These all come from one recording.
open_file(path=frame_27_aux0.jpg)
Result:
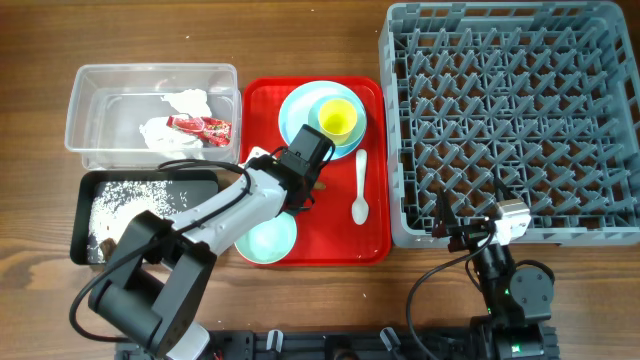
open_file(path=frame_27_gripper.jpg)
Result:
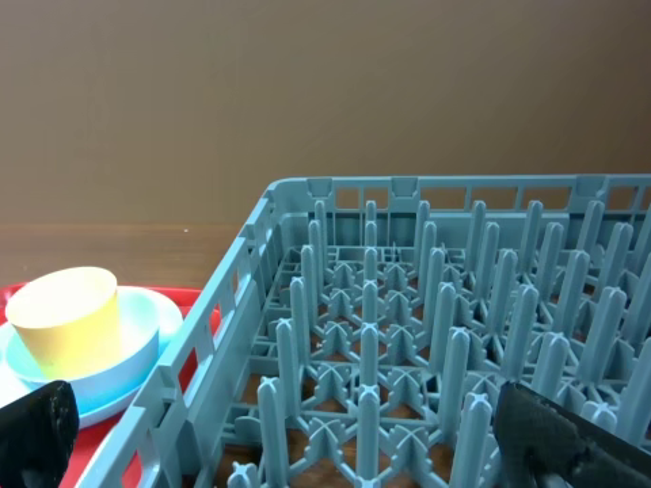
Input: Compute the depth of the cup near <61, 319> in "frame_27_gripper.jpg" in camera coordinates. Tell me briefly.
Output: The camera is 28.6 cm from the cup near <61, 319> in "frame_27_gripper.jpg".
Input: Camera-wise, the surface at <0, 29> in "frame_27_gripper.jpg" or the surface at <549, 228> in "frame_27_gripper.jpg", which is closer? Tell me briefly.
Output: The surface at <549, 228> in "frame_27_gripper.jpg", I think.
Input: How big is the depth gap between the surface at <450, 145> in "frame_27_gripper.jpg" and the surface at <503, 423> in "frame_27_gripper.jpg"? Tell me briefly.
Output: I'd say 48.8 cm.
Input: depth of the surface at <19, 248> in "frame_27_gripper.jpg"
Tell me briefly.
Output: Maybe 59.9 cm.
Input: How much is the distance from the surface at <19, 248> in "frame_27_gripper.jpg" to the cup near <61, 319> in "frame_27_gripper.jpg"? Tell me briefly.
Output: roughly 41.1 cm
